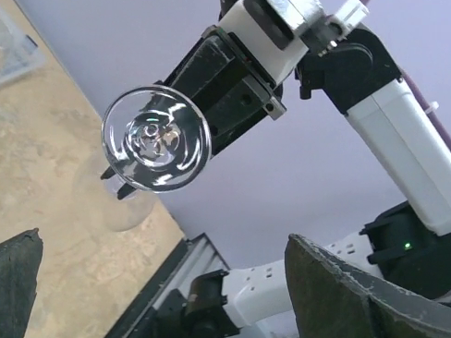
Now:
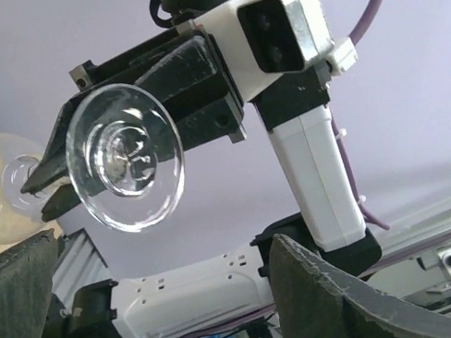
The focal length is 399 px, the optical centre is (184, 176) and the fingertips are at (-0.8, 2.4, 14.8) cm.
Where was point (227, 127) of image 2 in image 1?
[253, 105]
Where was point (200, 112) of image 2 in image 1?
[226, 96]
